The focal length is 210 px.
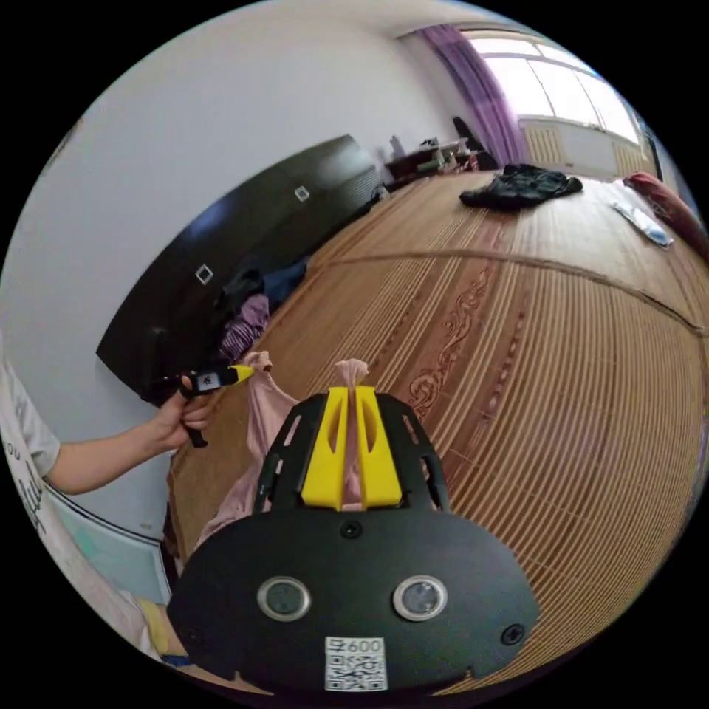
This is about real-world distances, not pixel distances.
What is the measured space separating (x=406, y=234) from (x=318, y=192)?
756 mm

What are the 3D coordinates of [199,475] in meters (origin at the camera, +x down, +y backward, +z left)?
(0.261, -0.369, 0.355)

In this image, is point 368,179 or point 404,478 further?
point 368,179

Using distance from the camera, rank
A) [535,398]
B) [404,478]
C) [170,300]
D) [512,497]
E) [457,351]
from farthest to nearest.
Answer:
[170,300], [457,351], [535,398], [512,497], [404,478]

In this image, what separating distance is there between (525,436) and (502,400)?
42mm

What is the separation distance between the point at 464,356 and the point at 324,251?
2.427ft

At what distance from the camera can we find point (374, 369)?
28.4 cm

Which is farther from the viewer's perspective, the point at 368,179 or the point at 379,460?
the point at 368,179

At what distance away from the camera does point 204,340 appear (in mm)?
769

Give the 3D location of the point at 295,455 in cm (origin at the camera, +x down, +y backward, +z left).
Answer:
(3.4, -7.2, 2.1)

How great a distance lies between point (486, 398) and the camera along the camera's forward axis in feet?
0.59

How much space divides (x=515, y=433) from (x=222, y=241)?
3.533ft

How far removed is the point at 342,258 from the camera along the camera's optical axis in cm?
58.3

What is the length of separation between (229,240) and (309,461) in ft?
3.31

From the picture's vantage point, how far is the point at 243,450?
1.115 ft

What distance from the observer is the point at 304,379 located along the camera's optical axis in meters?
0.36

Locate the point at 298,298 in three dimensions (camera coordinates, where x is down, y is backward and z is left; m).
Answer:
(-0.190, -0.575, 0.150)

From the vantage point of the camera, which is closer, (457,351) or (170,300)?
(457,351)

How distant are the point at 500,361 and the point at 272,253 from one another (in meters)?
0.98

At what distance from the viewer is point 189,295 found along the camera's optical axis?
0.69m

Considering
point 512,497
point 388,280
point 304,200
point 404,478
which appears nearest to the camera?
point 404,478

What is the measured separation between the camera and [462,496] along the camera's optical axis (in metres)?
0.14

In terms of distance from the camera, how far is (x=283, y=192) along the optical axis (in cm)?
77.9
